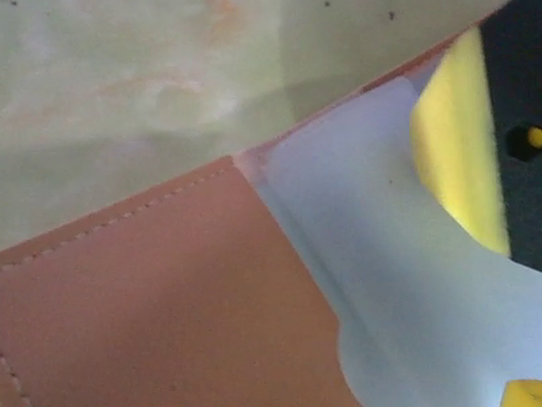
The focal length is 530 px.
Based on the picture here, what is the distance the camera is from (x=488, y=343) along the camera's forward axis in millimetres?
99

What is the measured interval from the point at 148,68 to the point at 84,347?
0.238 ft

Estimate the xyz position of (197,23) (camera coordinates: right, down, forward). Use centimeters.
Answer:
(-1.8, -4.3, 12.9)

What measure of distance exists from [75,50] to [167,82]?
2.2cm

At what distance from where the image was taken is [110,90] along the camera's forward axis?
12.5cm

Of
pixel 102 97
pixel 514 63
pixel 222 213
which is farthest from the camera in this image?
pixel 102 97

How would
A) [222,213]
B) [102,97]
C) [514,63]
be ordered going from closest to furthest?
[514,63]
[222,213]
[102,97]

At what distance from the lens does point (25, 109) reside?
0.12 metres

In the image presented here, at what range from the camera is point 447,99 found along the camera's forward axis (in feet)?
0.27

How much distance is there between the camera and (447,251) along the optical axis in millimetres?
104

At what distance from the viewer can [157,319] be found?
0.08 m

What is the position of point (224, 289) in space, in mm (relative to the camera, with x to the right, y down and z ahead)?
(-8, 14, 89)

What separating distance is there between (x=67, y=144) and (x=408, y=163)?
0.08 metres

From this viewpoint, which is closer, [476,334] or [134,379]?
[134,379]

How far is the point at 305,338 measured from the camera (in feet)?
0.31

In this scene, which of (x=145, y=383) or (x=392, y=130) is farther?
(x=392, y=130)

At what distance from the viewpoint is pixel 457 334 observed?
0.325ft

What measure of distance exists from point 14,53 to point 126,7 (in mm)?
28

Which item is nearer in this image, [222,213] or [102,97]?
[222,213]

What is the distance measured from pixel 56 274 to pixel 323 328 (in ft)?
0.15

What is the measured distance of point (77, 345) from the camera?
0.08 metres

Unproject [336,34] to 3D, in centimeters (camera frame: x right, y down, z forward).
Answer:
(1.7, -4.2, 13.3)

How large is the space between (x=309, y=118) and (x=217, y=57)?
0.087 ft
